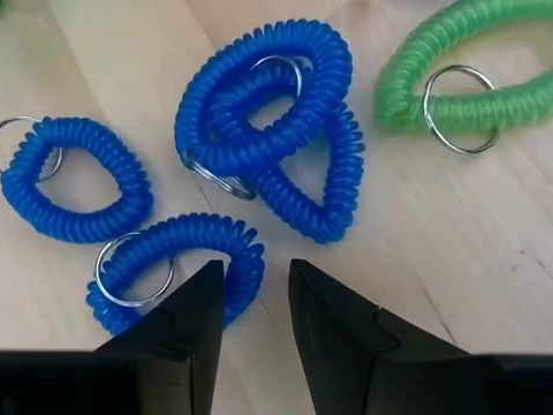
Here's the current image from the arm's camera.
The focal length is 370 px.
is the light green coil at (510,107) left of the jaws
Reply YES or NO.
NO

